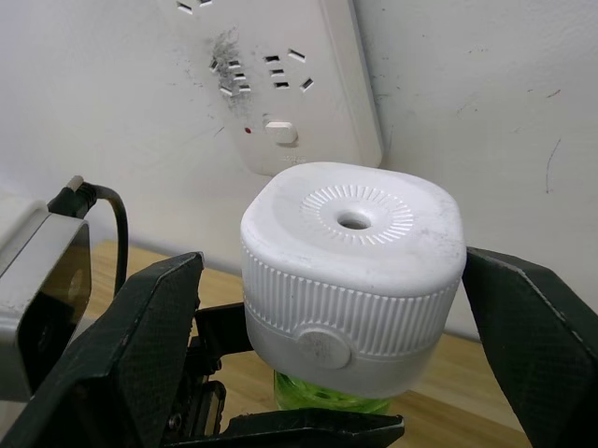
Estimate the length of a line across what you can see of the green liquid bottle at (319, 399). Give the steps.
True size ~ 3.2 cm
Edge pixels: (275, 389), (377, 414)
Apparent size = sqrt((377 - 275)**2 + (414 - 389)**2) = 105 px
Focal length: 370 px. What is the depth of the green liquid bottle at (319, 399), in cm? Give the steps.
Depth = focal length * true size / apparent size = 370 * 3.2 / 105 = 11.3 cm
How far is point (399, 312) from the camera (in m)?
0.072
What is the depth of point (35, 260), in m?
0.092
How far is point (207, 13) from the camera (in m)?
0.153
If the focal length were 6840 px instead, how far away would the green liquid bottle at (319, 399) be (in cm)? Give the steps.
Depth = focal length * true size / apparent size = 6840 * 3.2 / 105 = 208.5 cm
